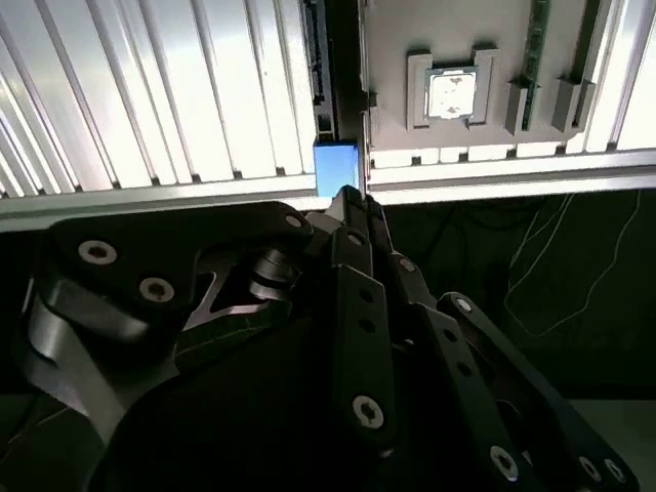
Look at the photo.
- Check if the disk at (335,165) is closer to camera than the tray at (411,26).
= yes
- What depth does the camera see the spot at (141,268) at? Use cm. Just the number.
= 7.4
- Camera-to-spot at (545,388) range? Use cm. Just the number.
= 9.8
- The spot at (72,134) or the spot at (618,357), farther from camera?
= spot at (618,357)
